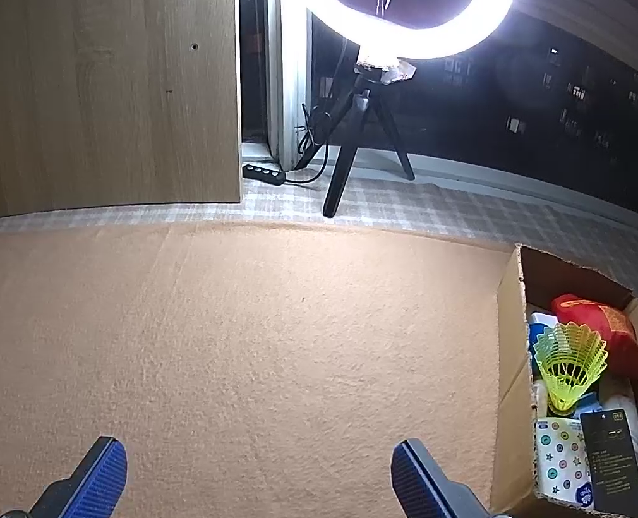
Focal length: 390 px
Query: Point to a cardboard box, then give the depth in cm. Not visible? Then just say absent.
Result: (511, 341), 29.3 centimeters
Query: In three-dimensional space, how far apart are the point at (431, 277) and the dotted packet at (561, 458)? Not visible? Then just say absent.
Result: ~22.6 centimeters
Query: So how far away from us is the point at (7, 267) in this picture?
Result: ~36.9 centimeters
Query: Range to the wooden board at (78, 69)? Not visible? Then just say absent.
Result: ~39.1 centimeters
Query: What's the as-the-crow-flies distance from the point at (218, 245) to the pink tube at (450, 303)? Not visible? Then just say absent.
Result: absent
